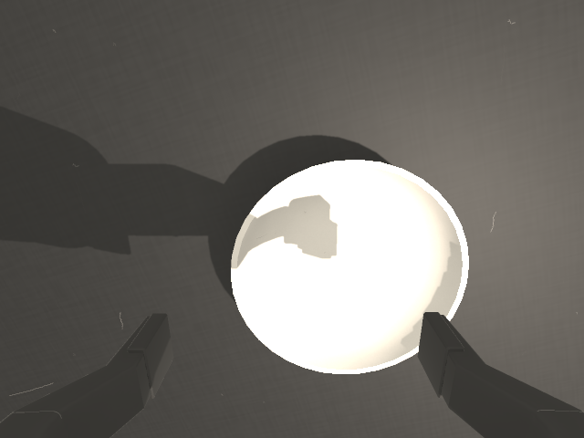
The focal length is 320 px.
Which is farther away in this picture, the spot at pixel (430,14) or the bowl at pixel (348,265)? the bowl at pixel (348,265)
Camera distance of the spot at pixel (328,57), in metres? 0.161 m
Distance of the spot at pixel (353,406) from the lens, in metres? 0.227 m
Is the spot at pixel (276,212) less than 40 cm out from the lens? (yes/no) yes
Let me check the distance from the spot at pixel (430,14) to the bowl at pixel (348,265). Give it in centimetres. 13.5 cm
